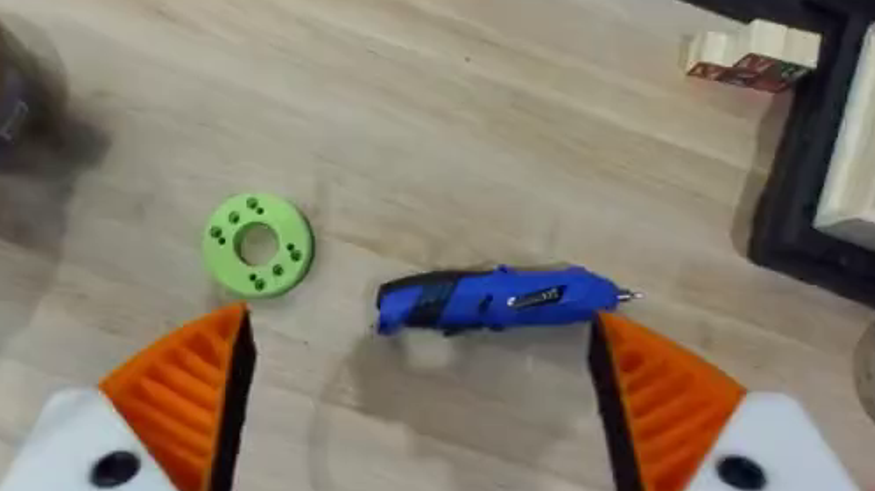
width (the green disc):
3.5 in
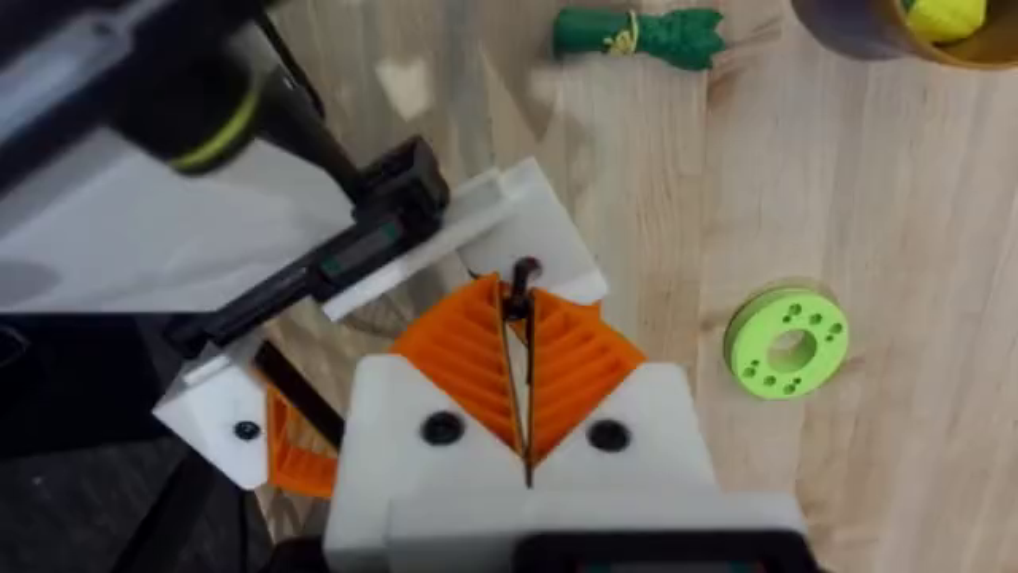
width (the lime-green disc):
3.4 in
